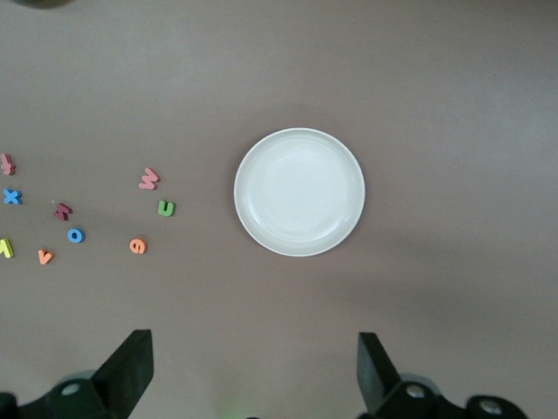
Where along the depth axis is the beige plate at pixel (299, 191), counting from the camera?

It's roughly 55.1 centimetres from the lens.

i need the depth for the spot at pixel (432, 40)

The depth is 49.8 centimetres.

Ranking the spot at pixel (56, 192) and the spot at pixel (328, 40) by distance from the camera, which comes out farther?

The spot at pixel (56, 192), by depth.

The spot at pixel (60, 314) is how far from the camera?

Its depth is about 63.4 centimetres.

